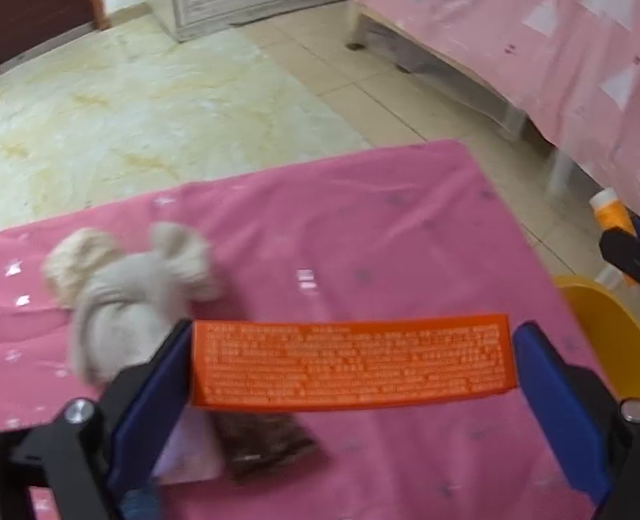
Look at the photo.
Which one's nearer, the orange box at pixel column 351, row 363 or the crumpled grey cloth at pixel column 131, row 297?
The orange box is the nearer one.
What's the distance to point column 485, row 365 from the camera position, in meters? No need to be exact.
Maybe 0.11 meters.
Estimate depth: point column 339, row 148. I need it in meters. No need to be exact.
1.42 meters from the camera.
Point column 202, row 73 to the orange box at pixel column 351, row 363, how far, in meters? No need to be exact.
Approximately 1.86 meters.
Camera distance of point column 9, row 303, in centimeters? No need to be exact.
I'd say 23 centimeters.
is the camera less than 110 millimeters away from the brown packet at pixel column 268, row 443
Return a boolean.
False
